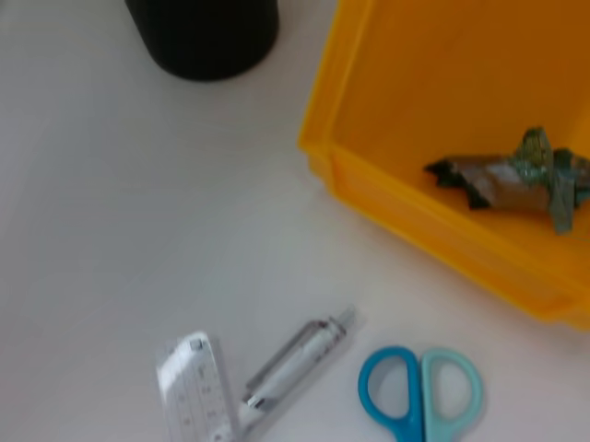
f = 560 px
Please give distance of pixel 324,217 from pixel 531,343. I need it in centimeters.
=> about 11.1 cm
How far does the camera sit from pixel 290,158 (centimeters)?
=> about 29.5 cm
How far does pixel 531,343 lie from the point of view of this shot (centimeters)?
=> about 25.3 cm
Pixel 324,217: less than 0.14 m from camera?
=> no
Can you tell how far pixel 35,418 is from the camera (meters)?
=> about 0.249 m
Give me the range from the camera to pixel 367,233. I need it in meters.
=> about 0.276 m
